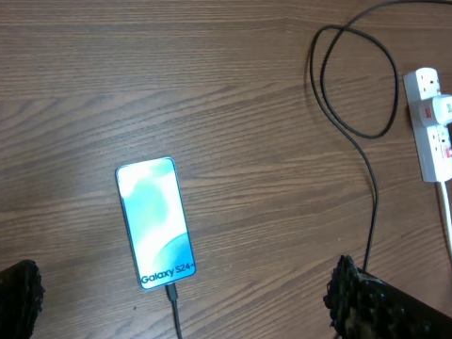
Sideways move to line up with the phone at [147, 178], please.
5.5 cm left.

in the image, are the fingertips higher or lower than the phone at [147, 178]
Lower.

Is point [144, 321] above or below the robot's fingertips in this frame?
Below.

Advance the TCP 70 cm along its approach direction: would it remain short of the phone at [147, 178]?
No.

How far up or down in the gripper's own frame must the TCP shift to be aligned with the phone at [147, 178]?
10.8 cm down.

